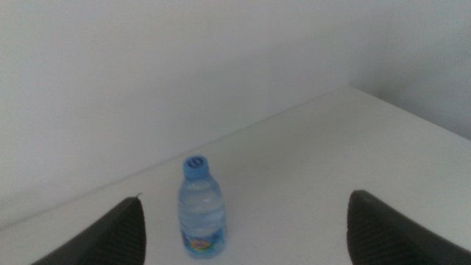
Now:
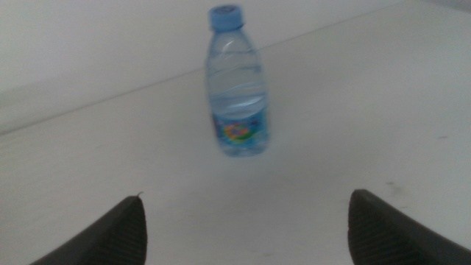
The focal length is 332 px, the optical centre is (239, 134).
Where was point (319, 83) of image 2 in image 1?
[267, 180]
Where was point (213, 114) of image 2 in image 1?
[183, 231]
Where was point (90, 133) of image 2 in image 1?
hidden
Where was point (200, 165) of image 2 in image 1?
out of view
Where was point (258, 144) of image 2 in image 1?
[217, 249]
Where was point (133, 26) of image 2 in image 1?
[111, 135]
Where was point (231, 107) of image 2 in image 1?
[196, 229]
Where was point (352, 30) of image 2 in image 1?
[294, 121]
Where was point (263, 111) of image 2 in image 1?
[221, 228]
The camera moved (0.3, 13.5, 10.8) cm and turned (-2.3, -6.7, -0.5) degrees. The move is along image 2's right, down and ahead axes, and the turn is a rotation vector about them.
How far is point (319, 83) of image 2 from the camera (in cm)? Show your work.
In image 1: (267, 180)
Lens distortion: small
Without the rotation = (267, 180) rotated by (2.3, 6.7, 0.5) degrees = (306, 168)
Parallax in y = 168 - 83 = 85 px
Pixels from centre = 168 - 134 = 34 px
Depth = (focal length * move down - pixels from centre * move ahead) / parallax = (332 * 13.5 - 34 * 10.8) / 85 = (4482 - 367.2) / 85 = 4114.8 / 85 = 48.4 cm
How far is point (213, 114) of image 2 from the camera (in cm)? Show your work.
In image 1: (183, 231)
Lens distortion: small
Without the rotation = (183, 231) rotated by (2.3, 6.7, 0.5) degrees = (222, 215)
Parallax in y = 215 - 114 = 101 px
Pixels from centre = 215 - 134 = 81 px
Depth = (focal length * move down - pixels from centre * move ahead) / parallax = (332 * 13.5 - 81 * 10.8) / 101 = (4482 - 874.8) / 101 = 3607.2 / 101 = 35.7 cm
